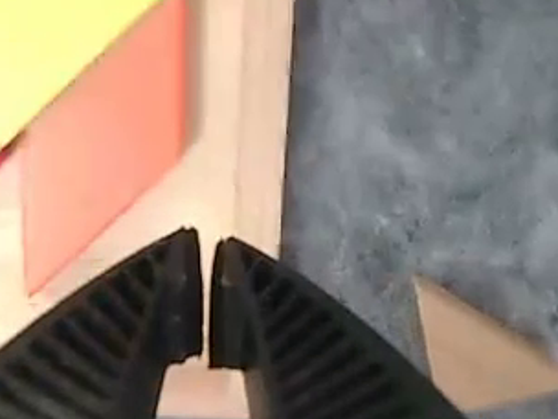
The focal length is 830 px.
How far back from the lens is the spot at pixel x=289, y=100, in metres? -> About 0.19 m.
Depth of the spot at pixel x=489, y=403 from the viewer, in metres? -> About 0.20 m.
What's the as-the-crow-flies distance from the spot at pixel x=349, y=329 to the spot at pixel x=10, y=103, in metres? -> About 0.11 m.
